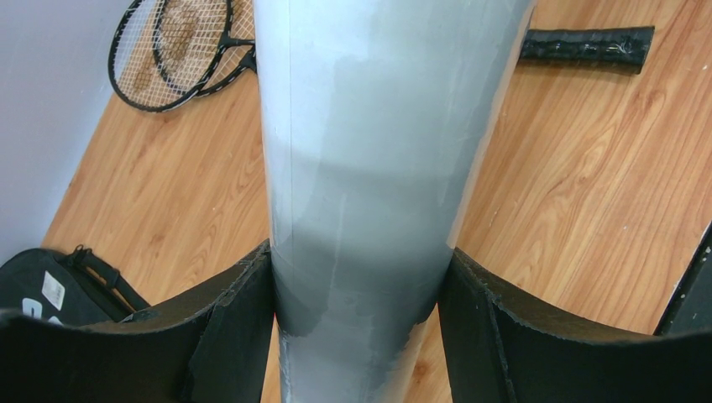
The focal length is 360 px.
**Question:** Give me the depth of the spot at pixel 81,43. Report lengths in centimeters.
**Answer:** Around 52 centimeters.

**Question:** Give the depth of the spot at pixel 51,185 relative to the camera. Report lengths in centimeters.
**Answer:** About 56 centimeters.

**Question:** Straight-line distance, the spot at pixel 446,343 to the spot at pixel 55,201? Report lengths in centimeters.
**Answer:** Just about 68 centimeters.

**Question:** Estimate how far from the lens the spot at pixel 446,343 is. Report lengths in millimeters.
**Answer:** 126 millimeters or so.

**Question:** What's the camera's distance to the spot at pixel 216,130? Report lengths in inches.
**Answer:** 17 inches or so.

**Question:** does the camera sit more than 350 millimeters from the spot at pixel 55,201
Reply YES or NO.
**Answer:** YES

